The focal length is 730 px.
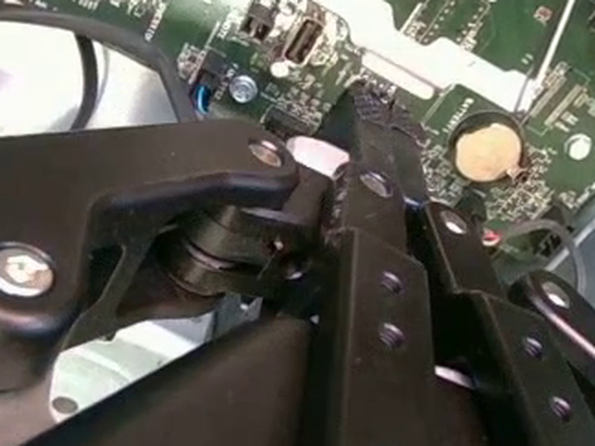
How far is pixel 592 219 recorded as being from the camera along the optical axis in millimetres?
223

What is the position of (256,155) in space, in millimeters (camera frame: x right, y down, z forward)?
(-6, -11, 113)

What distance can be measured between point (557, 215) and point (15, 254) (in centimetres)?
18.8

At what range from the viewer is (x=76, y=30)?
19.7 centimetres

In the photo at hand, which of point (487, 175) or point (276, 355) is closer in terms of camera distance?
point (276, 355)

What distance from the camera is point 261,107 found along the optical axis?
215 millimetres

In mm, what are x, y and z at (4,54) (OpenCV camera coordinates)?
(-91, -53, 226)

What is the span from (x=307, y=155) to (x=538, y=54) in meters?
0.10

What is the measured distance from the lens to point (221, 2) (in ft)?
0.65

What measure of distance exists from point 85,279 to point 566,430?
55 millimetres

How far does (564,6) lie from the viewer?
0.19m

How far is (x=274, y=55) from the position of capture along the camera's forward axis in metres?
0.20

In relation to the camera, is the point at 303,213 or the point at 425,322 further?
the point at 303,213

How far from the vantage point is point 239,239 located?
110 mm

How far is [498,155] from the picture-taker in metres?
0.21

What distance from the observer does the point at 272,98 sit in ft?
0.70

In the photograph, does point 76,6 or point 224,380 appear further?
point 76,6

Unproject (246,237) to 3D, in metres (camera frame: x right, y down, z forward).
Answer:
(-0.008, 0.002, 0.111)

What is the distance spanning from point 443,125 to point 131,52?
92 millimetres

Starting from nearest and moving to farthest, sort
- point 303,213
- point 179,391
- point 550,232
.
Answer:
1. point 179,391
2. point 303,213
3. point 550,232

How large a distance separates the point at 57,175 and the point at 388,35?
8.7 centimetres

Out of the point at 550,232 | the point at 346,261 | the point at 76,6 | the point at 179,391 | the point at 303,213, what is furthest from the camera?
the point at 550,232

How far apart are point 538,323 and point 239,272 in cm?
4.5
